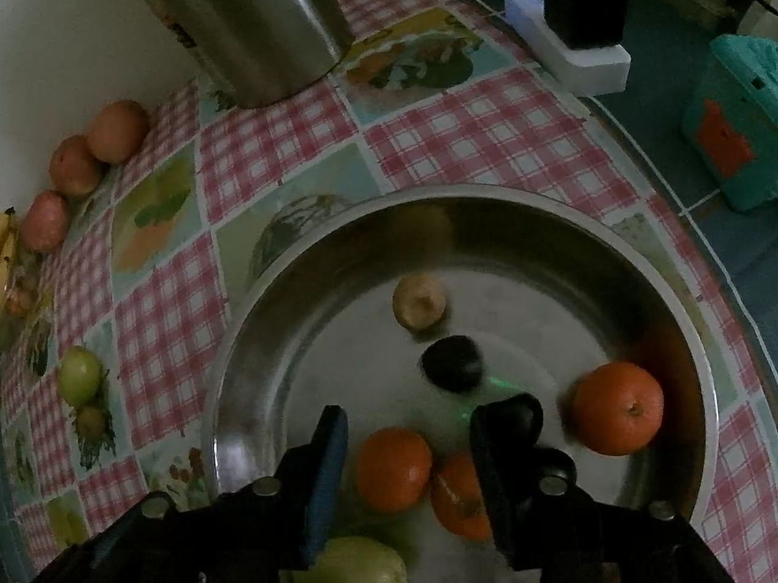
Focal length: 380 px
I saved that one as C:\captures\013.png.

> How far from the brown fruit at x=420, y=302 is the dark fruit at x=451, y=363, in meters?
about 0.030 meters
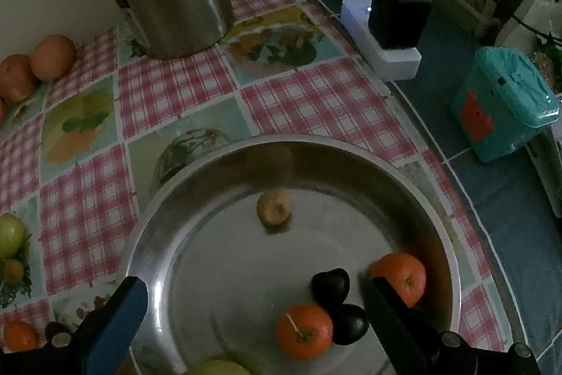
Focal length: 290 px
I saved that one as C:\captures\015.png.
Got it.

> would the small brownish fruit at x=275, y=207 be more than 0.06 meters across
no
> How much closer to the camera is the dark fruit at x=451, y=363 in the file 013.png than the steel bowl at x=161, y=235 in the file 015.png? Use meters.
0.047 meters
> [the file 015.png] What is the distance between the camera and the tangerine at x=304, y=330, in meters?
about 0.155 meters
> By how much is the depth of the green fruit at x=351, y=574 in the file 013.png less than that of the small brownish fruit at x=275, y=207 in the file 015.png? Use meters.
0.068 meters
